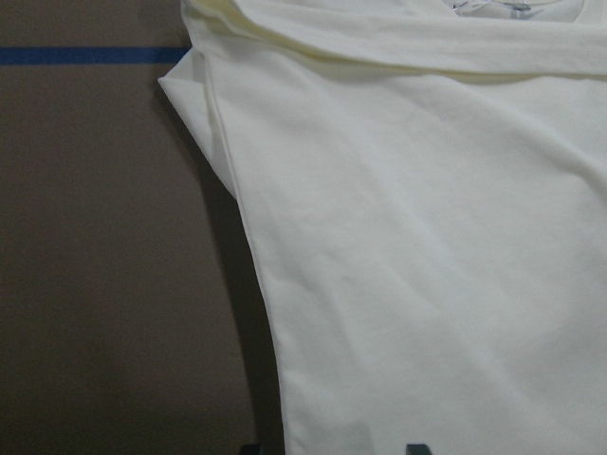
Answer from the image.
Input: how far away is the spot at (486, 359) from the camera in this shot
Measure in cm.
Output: 21.4 cm.
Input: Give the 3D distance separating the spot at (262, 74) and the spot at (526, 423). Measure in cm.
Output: 21.7 cm.
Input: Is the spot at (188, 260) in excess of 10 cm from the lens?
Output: Yes.
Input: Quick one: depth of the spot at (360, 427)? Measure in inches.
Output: 7.4 in.
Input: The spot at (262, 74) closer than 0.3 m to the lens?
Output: Yes.
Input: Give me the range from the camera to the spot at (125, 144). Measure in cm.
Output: 20.4 cm.
